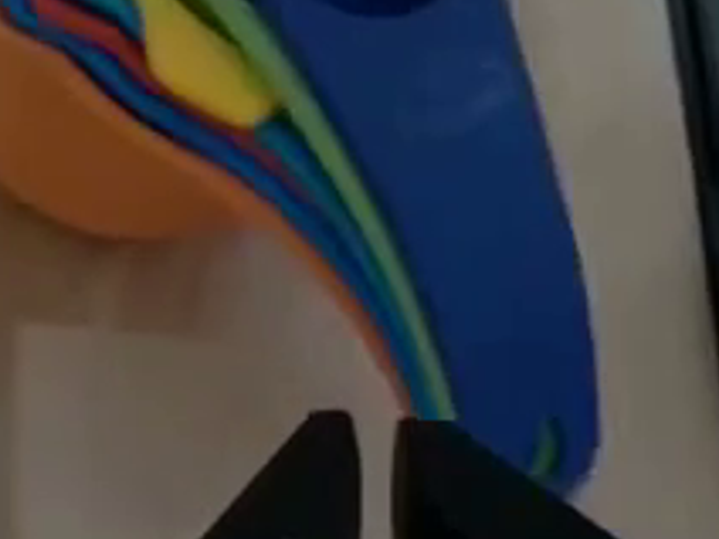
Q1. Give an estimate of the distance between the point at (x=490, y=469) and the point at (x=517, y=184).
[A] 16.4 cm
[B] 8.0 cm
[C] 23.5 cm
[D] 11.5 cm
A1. B

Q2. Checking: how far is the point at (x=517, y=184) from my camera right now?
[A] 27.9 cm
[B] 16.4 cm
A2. B

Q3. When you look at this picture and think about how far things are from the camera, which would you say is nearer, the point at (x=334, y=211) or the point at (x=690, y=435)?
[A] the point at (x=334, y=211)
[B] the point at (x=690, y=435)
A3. A

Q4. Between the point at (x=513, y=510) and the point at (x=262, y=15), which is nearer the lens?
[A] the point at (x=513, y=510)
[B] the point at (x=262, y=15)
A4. A

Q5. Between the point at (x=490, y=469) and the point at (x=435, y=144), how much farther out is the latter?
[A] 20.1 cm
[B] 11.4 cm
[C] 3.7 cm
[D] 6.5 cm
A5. D

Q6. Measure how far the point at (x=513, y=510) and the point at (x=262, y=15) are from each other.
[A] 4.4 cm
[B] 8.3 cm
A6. B

